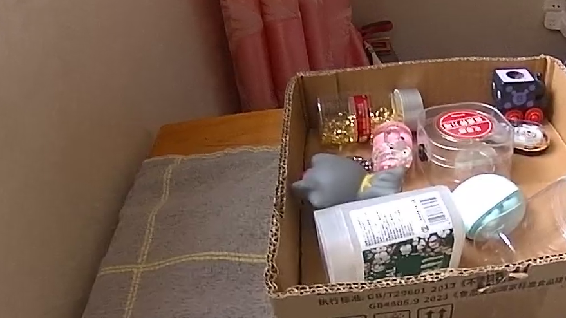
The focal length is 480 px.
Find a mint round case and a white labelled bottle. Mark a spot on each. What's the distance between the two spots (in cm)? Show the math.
Mint round case: at (489, 206), depth ≈ 32.0 cm
White labelled bottle: at (389, 242), depth ≈ 26.5 cm
Gap across the image ≈ 8.1 cm
Depth gap = 32.0 - 26.5 = 5.5 cm
Straight-line distance = √(gap across the image² + depth gap²) = √(8.1² + 5.5²) = 9.8 cm
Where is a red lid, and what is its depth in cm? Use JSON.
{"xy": [466, 132], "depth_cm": 35.6}
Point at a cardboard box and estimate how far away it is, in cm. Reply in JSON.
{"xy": [476, 309], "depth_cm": 25.8}
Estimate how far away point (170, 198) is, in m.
0.427
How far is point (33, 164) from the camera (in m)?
0.317
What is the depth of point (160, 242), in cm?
38.7
